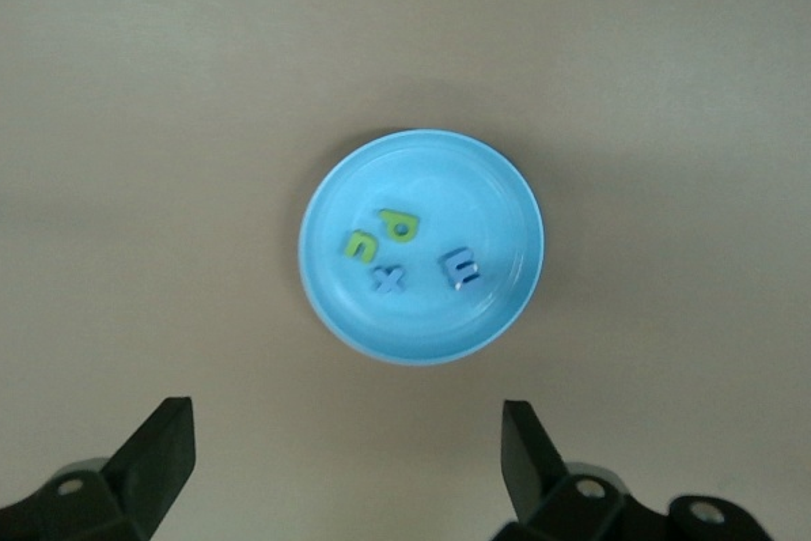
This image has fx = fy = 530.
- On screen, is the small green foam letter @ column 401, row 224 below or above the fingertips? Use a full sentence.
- The small green foam letter @ column 401, row 224 appears above the fingertips in the photo.
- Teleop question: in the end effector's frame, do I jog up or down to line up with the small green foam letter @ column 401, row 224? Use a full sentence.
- In the gripper frame, pointing straight at the small green foam letter @ column 401, row 224 requires the gripper to move up.
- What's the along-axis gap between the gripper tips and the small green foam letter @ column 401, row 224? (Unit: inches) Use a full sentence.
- Only counting the approach direction, the small green foam letter @ column 401, row 224 is forward of the fingertip plane by 11.2 inches.
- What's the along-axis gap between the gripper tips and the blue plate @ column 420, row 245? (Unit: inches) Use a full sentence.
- Only counting the approach direction, the blue plate @ column 420, row 245 is forward of the fingertip plane by 11.5 inches.
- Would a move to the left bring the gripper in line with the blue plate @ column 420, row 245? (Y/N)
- N
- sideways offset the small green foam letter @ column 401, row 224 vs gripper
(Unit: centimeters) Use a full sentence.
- Measured sideways from the fingers, the position of the small green foam letter @ column 401, row 224 is 2.7 centimeters right.
